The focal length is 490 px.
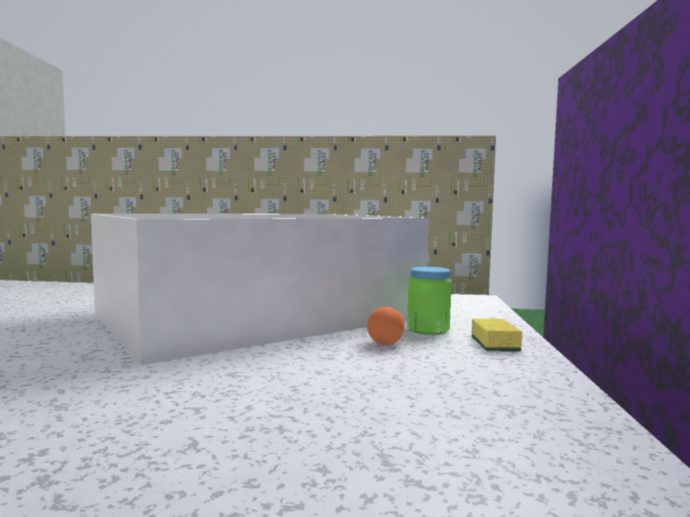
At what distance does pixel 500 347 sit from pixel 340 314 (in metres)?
0.30

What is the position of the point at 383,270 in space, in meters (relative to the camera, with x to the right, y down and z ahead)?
(0.079, 0.024, 1.007)

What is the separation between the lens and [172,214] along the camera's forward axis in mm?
1136

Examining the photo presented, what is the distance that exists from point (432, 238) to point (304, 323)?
743 millimetres

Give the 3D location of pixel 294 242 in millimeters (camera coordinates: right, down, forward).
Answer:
(-90, -29, 879)

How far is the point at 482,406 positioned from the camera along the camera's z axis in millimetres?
608

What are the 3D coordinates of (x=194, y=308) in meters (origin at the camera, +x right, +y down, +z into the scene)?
(-0.240, 0.080, 0.784)

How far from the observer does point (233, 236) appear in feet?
2.66

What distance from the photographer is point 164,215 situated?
112.5cm

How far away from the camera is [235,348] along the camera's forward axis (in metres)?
0.83

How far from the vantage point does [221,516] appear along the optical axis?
0.39 m

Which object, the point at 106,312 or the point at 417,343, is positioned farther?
the point at 106,312

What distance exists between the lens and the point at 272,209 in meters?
1.58

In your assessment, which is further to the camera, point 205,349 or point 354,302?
point 354,302

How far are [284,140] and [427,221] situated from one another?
67.7 centimetres

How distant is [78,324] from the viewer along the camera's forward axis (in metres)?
0.99

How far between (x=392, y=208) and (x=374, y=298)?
59.7 cm

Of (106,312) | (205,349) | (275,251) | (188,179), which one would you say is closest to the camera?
(205,349)

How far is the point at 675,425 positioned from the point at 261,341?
0.66 m

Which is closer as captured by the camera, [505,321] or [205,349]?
[205,349]

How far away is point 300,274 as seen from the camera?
893 millimetres

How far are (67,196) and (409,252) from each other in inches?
48.80

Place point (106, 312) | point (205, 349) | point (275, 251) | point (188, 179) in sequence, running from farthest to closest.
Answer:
point (188, 179), point (106, 312), point (275, 251), point (205, 349)
